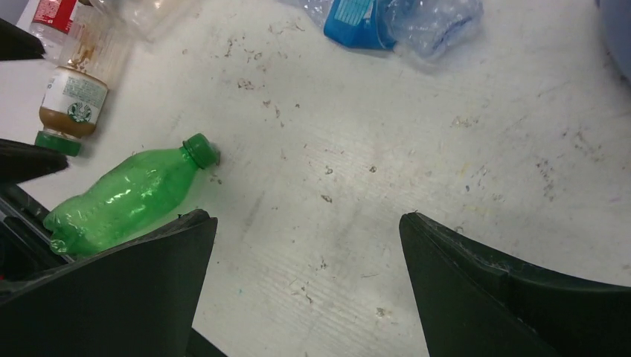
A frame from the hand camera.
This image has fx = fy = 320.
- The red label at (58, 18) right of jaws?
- no
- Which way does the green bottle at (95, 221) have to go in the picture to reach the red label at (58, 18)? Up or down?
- up
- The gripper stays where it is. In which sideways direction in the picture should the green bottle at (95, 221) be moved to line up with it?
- right
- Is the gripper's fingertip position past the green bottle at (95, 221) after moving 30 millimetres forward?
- no
